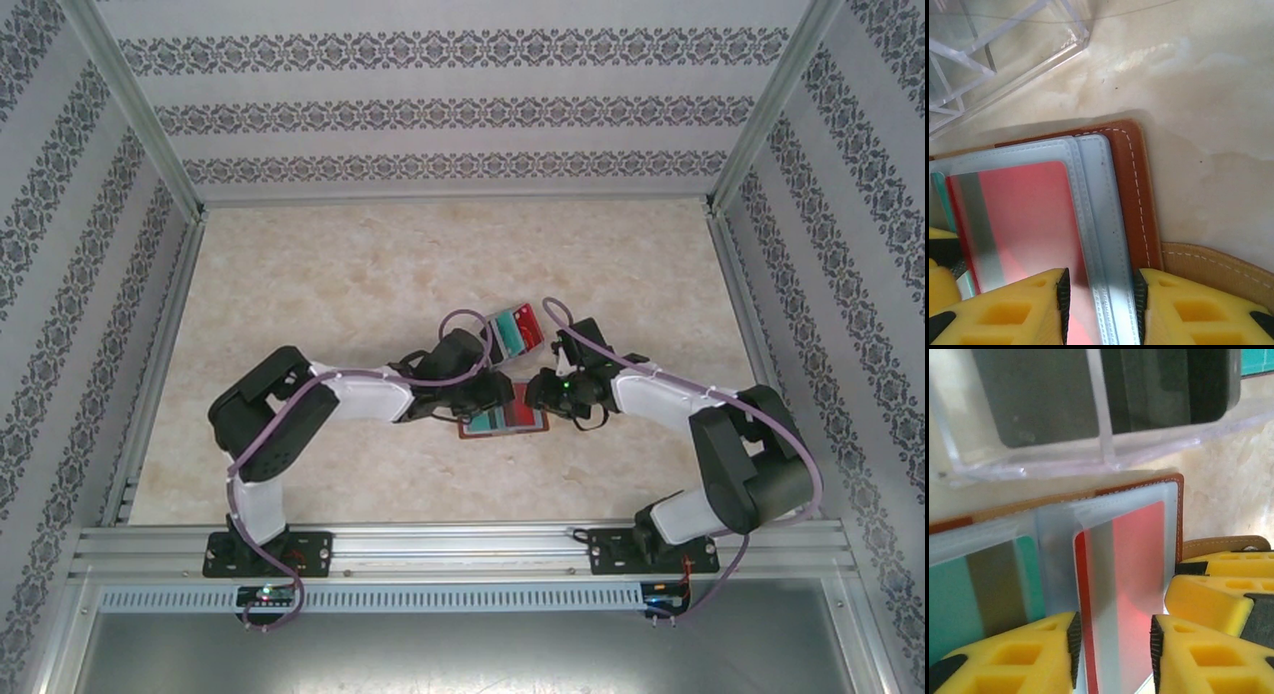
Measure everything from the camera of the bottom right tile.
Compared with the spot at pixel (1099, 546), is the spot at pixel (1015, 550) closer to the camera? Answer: Yes.
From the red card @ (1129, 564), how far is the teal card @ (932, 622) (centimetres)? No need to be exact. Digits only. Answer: 7
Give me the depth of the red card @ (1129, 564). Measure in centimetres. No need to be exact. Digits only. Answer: 11
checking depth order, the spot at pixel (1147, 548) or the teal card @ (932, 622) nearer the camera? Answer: teal card @ (932, 622)
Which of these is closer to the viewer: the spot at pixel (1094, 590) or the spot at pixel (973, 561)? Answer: spot at pixel (973, 561)
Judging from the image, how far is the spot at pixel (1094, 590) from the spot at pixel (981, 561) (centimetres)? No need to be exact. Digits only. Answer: 4
